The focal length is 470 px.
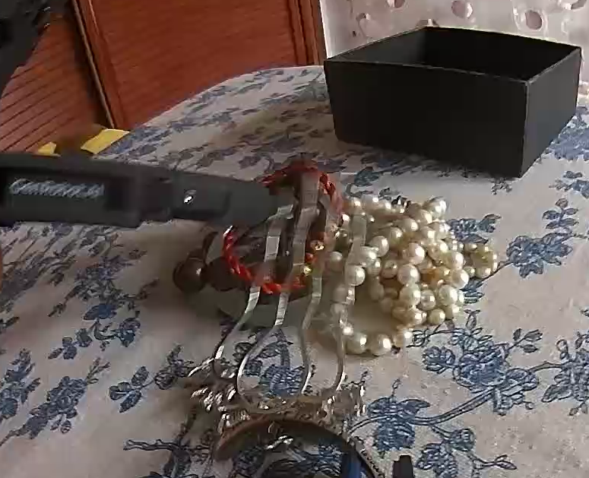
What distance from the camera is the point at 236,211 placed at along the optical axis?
181 millimetres

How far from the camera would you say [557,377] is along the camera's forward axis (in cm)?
12.8

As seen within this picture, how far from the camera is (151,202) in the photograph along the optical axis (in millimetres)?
148

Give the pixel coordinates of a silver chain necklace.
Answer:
(288, 406)

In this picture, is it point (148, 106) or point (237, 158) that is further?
point (148, 106)

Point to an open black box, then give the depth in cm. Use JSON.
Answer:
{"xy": [455, 93], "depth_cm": 22.6}

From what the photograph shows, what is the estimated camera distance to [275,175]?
0.692ft

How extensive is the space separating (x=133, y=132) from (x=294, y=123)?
186mm

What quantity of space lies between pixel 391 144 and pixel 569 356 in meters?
0.175

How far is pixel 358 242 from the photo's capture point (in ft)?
0.573

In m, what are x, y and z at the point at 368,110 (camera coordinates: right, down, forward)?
(0.041, -0.078, 0.273)

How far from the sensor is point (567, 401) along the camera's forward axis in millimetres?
120

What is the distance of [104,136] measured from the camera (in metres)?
0.716

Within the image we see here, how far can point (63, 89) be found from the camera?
86.9 centimetres

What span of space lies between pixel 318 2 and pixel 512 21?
969mm

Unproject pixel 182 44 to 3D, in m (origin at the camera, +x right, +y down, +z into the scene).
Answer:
(-0.286, -0.491, 1.072)

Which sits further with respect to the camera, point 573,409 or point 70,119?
point 70,119

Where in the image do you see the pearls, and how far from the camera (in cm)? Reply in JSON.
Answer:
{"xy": [417, 276], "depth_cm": 15.9}

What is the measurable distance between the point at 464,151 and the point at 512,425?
16.3 centimetres

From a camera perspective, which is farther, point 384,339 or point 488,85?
point 488,85
